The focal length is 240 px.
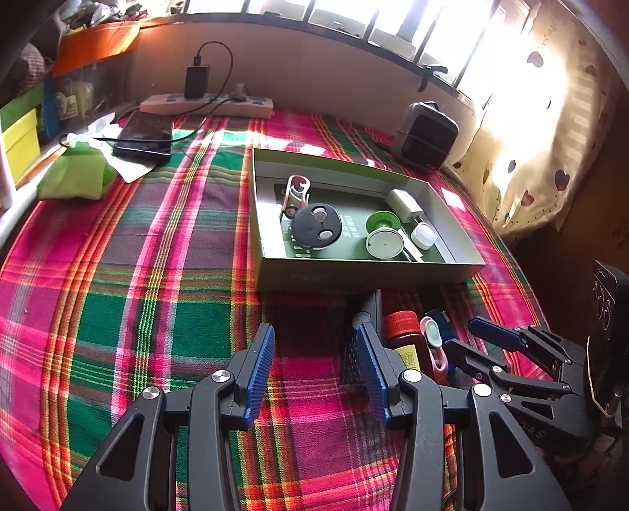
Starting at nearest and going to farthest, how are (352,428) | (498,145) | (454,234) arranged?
(352,428)
(454,234)
(498,145)

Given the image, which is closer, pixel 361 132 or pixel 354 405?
pixel 354 405

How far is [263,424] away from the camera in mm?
112

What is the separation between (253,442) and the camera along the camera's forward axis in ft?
0.34

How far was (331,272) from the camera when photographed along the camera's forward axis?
161 mm

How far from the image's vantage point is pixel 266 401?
4.77 inches

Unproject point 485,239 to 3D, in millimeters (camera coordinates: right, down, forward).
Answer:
(308, -50, 355)

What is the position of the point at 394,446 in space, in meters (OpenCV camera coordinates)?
(0.053, 0.117, 0.120)

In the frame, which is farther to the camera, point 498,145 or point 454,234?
point 498,145

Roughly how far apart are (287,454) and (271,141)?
35.6 cm

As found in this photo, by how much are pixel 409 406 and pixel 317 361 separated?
8.6 cm

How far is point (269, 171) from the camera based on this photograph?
0.24 m

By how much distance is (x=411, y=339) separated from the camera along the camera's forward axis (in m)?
0.14

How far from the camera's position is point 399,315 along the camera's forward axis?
0.16 meters

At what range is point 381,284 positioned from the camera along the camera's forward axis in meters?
0.19

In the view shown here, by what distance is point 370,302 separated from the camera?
15.6 centimetres

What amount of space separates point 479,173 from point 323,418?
73.9 centimetres

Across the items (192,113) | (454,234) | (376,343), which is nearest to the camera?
(376,343)

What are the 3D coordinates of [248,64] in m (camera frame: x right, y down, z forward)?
(-0.143, -0.442, 0.376)

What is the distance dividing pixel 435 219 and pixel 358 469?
0.30m

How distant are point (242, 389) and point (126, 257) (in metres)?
0.15

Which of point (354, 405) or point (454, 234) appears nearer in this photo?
point (354, 405)

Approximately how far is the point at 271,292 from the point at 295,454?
0.356 ft
